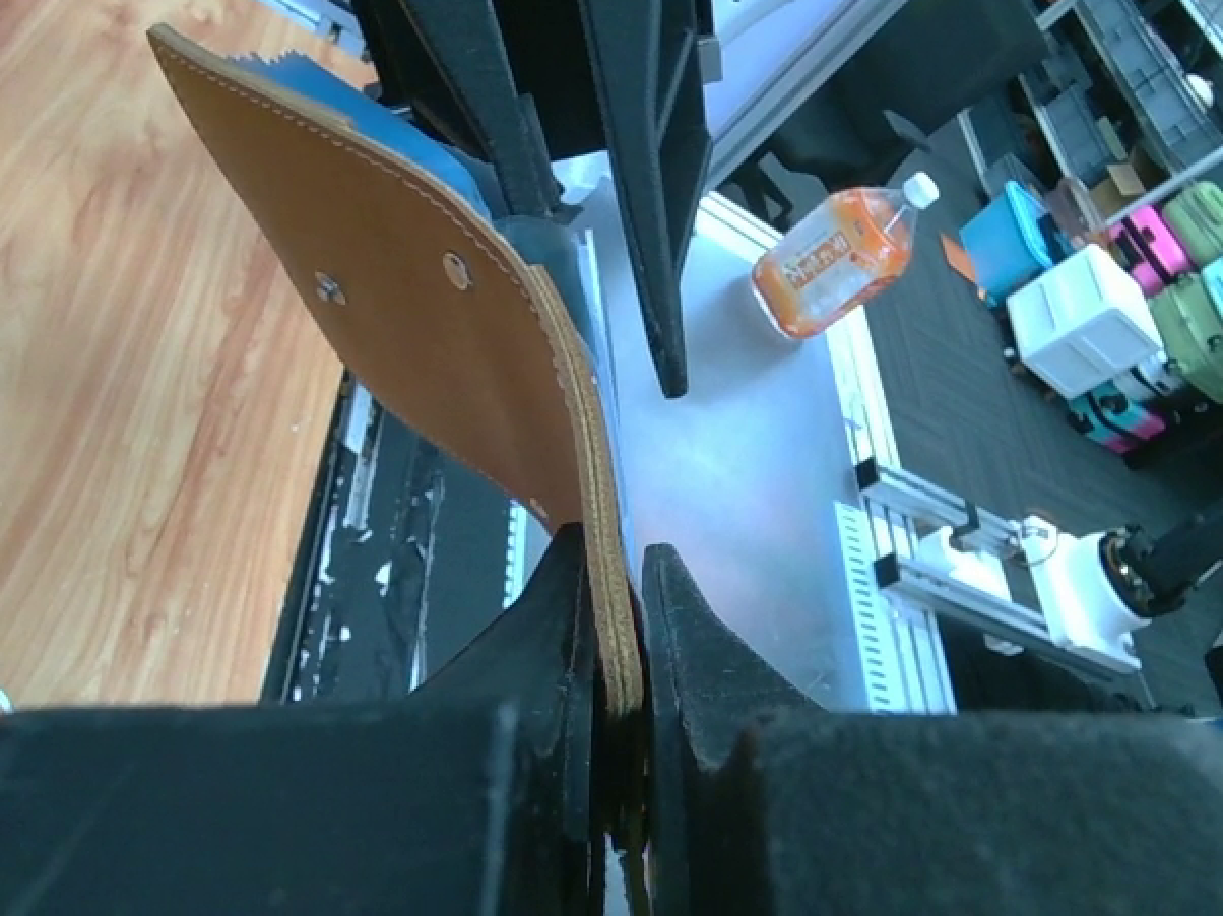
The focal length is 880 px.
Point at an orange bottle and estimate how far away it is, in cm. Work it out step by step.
Location: (835, 260)
Opposite edges: (766, 310), (933, 185)
Size in pixels = √((933 - 766)² + (310 - 185)²) = 209 px
Physical size ≈ 20.0 cm
Depth = focal length × physical size / size in pixels = 880 × 20.0 / 209 = 84.2 cm
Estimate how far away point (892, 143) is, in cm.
235.9
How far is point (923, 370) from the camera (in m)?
3.24
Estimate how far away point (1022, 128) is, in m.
4.82
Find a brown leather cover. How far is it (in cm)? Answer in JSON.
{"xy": [441, 317], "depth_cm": 13.3}
